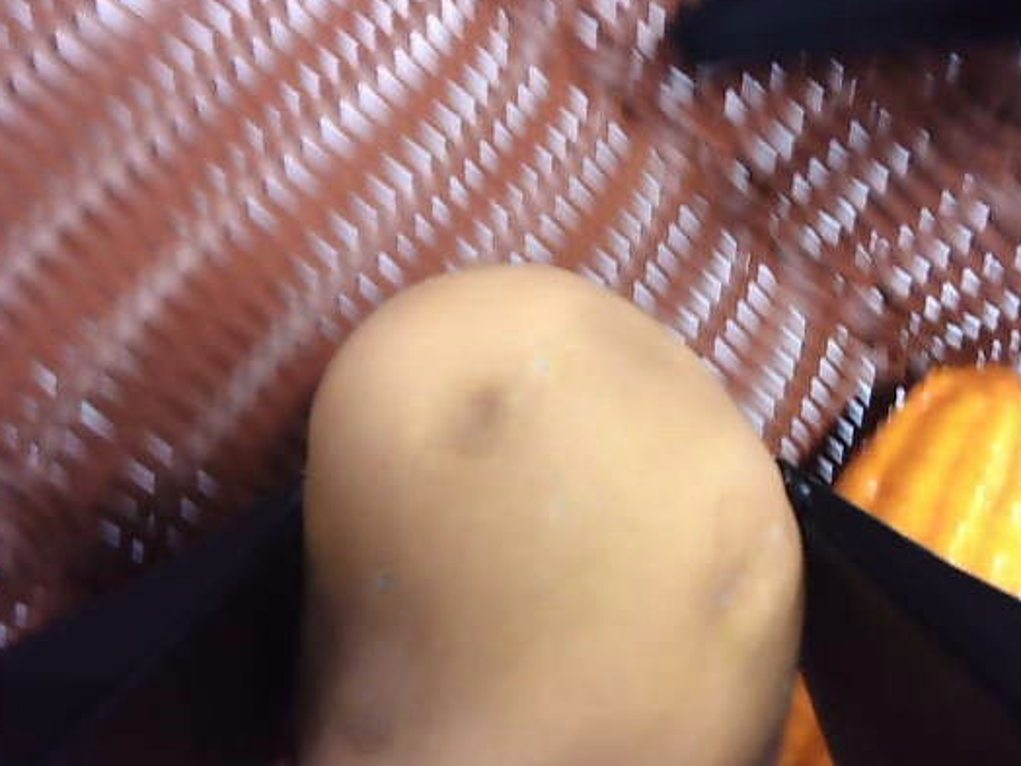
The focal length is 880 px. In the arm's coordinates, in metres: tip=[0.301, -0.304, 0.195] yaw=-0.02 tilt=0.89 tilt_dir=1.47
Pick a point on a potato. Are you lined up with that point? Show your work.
Potato: at (554, 581)
Spot straight below the gripper: (548, 493)
Gap right in the image ≈ -0.004 m
Gap up in the image ≈ -0.023 m
Image right, in the arm's axes = (cos(yaw), sin(yaw)) = (cos(-0.02), sin(-0.02)) = (1.000, -0.020)
Image up, in the arm's axes = (-sin(yaw), cos(yaw)) = (0.020, 1.000)
Move = gap right × image right + gap up × image up = -0.004 × (1.000, -0.020) + (-0.023) × (0.020, 1.000) = (-0.004, -0.023) m
Goal = tip + move = (0.301, -0.304) + (-0.004, -0.023) = (0.297, -0.327) m
Length of the move = √((-0.004)² + (-0.023)²) = 0.023 m
Lined up (within 0.02 m)? 0.023 ≥ 0.02, so no
